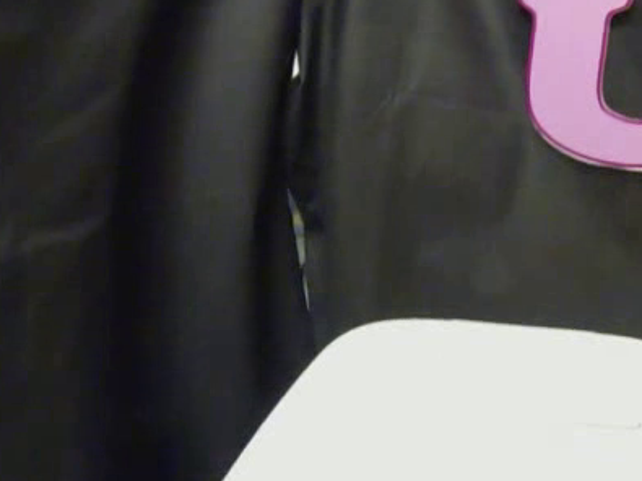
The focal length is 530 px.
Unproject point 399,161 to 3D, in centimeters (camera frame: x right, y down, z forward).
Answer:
(10.0, -12.0, 69.1)

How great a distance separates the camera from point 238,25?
601 millimetres

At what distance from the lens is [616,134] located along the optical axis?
0.556 meters

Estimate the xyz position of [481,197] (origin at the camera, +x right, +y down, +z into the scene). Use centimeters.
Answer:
(21.0, -6.7, 66.5)

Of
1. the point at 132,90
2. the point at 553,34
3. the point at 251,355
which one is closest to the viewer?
the point at 132,90

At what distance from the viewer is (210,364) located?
653 millimetres

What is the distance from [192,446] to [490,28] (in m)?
0.724

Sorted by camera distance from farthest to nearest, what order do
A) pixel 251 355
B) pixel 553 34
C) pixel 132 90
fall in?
pixel 251 355 > pixel 553 34 > pixel 132 90

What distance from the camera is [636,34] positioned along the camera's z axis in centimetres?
51.8

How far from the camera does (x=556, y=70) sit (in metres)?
0.585

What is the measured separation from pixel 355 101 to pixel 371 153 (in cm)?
8.2

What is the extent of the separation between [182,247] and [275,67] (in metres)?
0.271

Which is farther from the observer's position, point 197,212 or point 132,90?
point 197,212

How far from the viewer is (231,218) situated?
645 millimetres

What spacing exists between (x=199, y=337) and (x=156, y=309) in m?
0.078

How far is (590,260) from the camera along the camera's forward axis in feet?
1.981

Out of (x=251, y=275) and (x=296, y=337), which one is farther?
(x=296, y=337)

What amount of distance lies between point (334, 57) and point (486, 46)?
0.660ft

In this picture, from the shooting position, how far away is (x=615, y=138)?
559mm

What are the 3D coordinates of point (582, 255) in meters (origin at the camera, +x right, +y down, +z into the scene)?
(0.335, 0.018, 0.609)

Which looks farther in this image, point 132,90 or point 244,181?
point 244,181

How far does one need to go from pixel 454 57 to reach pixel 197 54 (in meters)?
0.331

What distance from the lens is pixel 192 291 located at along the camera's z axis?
62.7 centimetres
